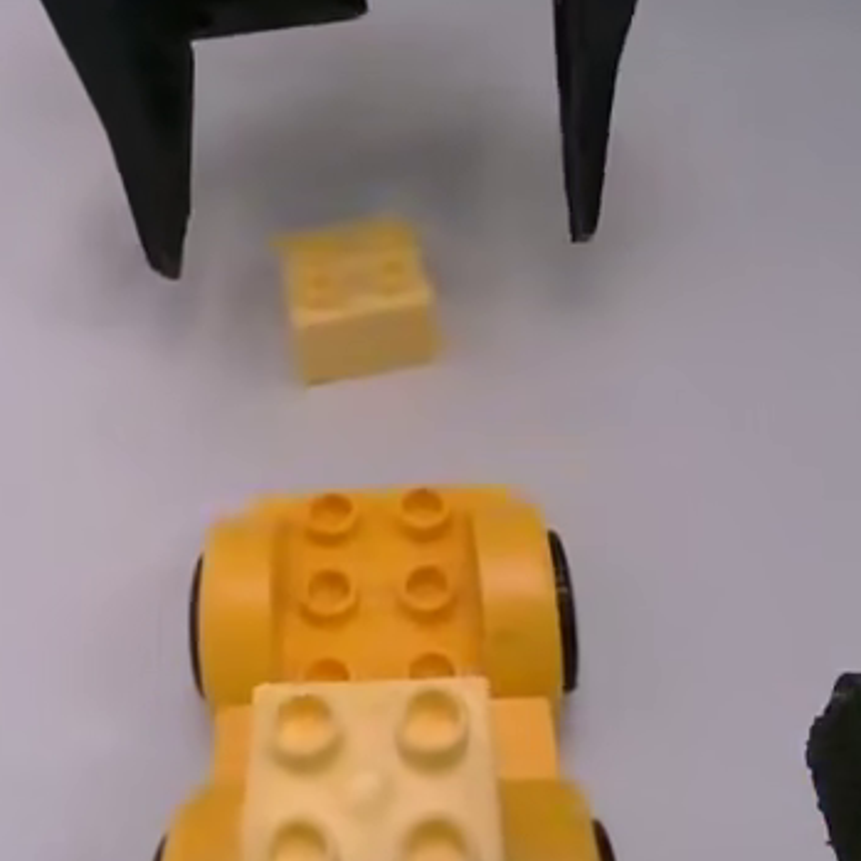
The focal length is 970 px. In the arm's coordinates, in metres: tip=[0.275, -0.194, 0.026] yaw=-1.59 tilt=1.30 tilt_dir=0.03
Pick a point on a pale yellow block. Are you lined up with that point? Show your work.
Pale yellow block: at (371, 798)
Where the gripper would land if it went straight down: (383, 845)
Offset right in the picture: about -0.002 m
Offset up in the picture: about 0.005 m
Picture right, in the arm's axes = (cos(yaw), sin(yaw)) = (cos(-1.59), sin(-1.59)) = (-0.019, -1.000)
Picture up, in the arm's axes = (-sin(yaw), cos(yaw)) = (1.000, -0.019)
Move = offset right * picture right + offset up * picture up = -0.002 * (-0.019, -1.000) + 0.005 * (1.000, -0.019) = (0.005, 0.002) m
Goal = tip + move = (0.275, -0.194) + (0.005, 0.002) = (0.280, -0.192) m
Length of the move = sqrt(0.005^2 + 0.002^2) = 0.005 m
Lined up (within 0.02 m)? 0.005 < 0.02, so yes
